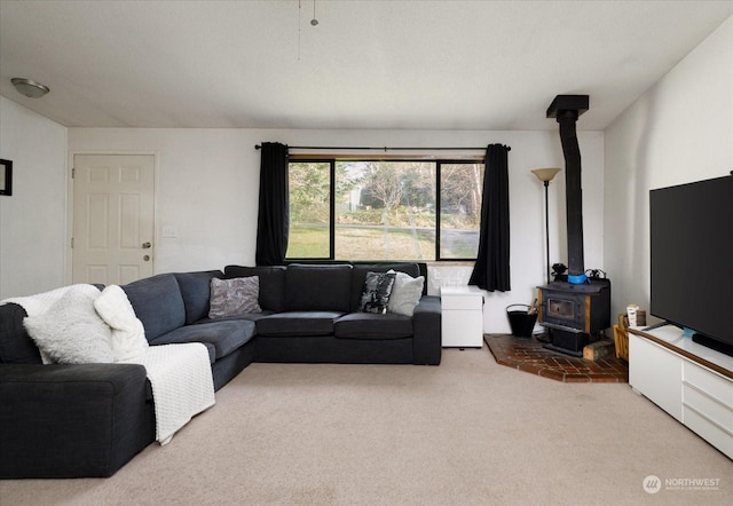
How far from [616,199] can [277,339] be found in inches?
149

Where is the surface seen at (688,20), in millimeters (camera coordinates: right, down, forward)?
(2019, -1459, 2207)

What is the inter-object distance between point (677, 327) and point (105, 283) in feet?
18.6

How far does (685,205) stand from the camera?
7.45 feet

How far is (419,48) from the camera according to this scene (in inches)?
99.7

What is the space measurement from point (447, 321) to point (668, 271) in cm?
185

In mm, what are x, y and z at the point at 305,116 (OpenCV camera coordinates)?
(-671, -1499, 3859)

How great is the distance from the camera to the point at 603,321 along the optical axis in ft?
11.2

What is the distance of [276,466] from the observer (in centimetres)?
175

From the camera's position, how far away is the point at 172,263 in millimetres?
4320

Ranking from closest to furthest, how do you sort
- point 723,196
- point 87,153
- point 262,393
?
point 723,196 < point 262,393 < point 87,153

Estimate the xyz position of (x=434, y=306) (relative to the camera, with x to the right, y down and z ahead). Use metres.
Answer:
(0.66, 0.51, 3.39)

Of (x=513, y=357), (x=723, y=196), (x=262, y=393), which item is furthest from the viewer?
(x=513, y=357)

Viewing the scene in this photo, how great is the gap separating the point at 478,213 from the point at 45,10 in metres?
4.06

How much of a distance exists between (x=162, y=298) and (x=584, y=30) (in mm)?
3632

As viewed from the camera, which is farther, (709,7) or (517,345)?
(517,345)

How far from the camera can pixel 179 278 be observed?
130 inches

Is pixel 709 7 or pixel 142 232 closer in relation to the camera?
pixel 709 7

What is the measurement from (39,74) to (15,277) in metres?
2.07

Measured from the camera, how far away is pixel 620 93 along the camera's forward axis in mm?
3207

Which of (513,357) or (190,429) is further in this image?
(513,357)

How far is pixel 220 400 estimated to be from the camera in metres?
2.50

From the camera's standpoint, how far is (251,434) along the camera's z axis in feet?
6.71
